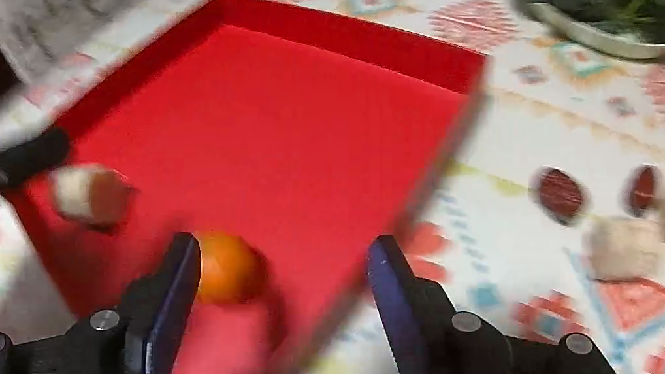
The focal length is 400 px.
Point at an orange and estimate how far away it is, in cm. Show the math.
Location: (231, 272)
Opposite edges: (228, 233), (228, 303)
Apparent size = 303 - 233 = 70 px
True size: about 3.0 cm
Depth = focal length * true size / apparent size = 400 * 3.0 / 70 = 17.1 cm
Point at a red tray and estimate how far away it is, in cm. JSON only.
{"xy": [300, 131], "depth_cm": 24.2}
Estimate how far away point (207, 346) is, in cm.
16.0
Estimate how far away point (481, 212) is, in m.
0.181
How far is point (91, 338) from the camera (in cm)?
6.8
